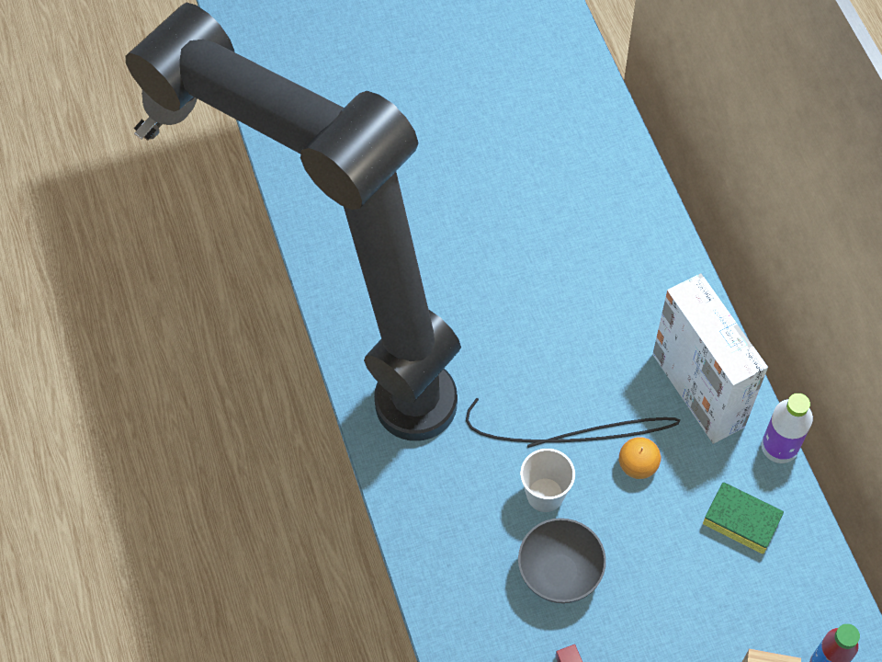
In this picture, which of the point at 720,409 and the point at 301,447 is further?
the point at 301,447

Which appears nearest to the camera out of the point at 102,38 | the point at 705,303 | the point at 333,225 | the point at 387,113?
the point at 387,113

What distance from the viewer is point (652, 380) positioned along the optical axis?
2359mm

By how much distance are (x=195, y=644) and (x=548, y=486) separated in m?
1.070

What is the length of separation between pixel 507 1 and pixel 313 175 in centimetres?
99.3

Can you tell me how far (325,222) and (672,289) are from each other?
0.603 m

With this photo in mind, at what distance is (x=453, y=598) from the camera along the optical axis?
7.241 ft

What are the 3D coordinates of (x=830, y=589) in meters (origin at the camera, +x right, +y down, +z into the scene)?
(0.549, 0.365, 2.203)

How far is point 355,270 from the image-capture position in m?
2.456

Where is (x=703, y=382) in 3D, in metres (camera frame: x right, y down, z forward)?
(0.375, 0.074, 2.233)

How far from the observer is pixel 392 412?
7.557 feet

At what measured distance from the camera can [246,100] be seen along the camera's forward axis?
1871 millimetres

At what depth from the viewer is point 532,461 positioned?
2231 mm

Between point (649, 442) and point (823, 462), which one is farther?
point (823, 462)

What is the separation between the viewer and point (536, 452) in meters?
2.219

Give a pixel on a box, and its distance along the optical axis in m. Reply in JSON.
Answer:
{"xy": [708, 358], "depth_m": 2.169}

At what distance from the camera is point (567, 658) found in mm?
2135

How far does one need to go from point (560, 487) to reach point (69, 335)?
4.859 feet
